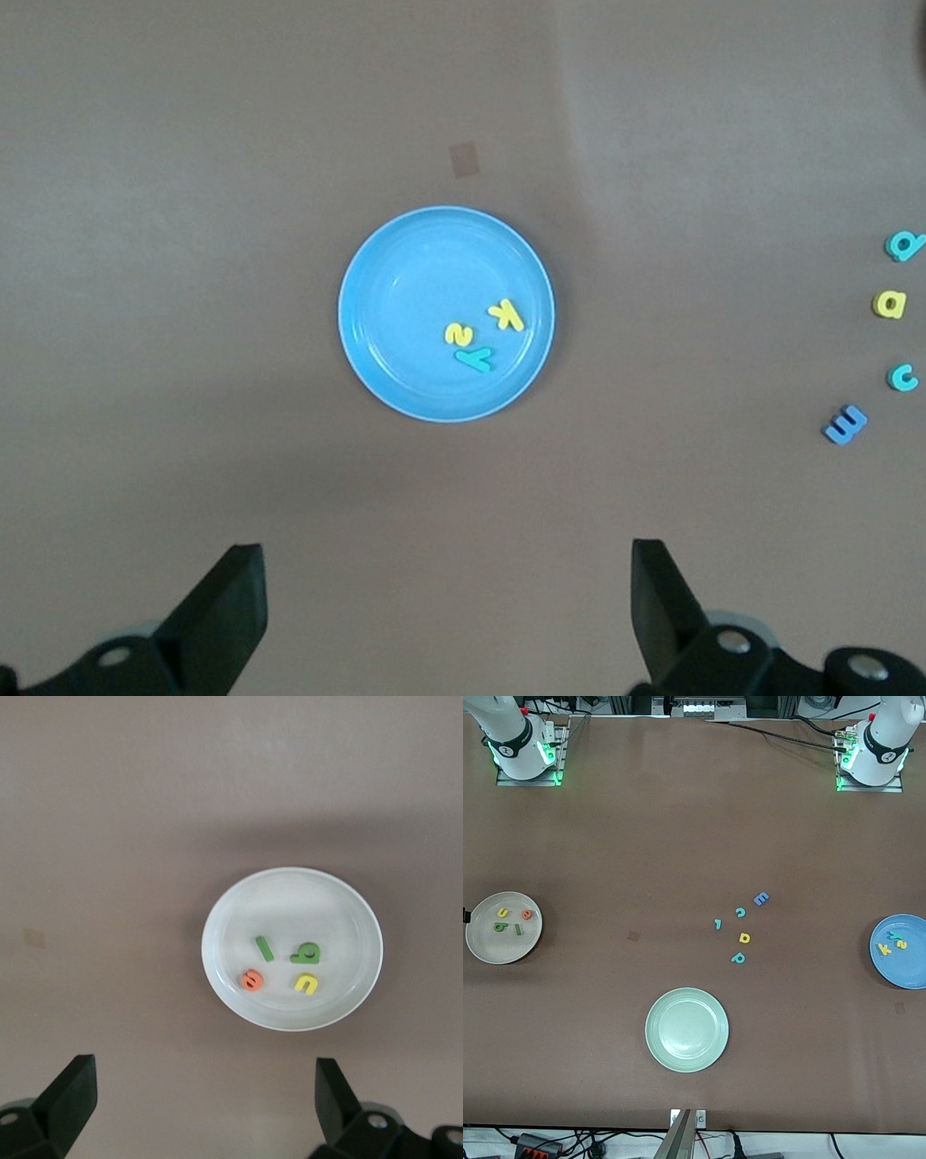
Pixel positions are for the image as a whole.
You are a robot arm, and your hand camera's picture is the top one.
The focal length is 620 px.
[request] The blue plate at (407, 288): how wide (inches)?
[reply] 7.9 inches
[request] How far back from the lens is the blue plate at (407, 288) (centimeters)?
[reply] 57.9 centimeters
